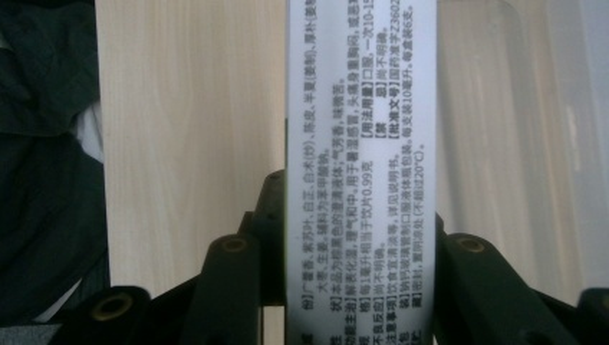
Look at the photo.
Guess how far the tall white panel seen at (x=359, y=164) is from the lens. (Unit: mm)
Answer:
66
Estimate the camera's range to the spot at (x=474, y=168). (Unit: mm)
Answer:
287
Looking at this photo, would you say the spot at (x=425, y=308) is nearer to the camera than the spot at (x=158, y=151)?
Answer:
Yes.
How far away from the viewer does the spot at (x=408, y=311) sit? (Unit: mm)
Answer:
67
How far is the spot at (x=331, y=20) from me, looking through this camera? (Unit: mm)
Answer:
66
